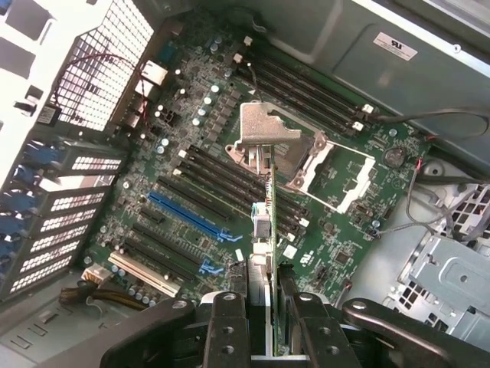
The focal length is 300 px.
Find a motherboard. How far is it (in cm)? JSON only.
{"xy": [174, 226], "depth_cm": 34.1}
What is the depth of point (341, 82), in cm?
31.8
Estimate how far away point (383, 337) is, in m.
0.10
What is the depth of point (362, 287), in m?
0.35
